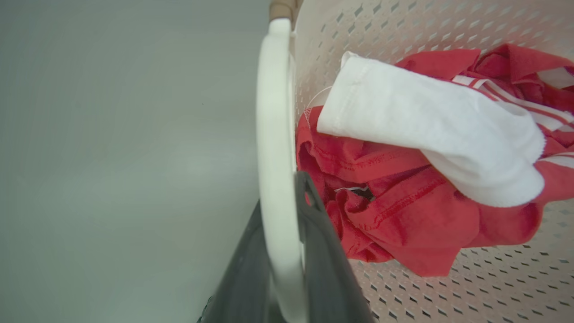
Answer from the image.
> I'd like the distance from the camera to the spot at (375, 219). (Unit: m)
about 0.154 metres
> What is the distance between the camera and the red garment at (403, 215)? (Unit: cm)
about 15.0 centimetres
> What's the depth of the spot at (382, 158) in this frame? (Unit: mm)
about 141 millimetres
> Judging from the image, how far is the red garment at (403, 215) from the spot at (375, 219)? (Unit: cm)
about 1.9 centimetres
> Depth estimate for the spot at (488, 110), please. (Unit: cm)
about 11.8 centimetres
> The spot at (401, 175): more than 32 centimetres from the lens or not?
no
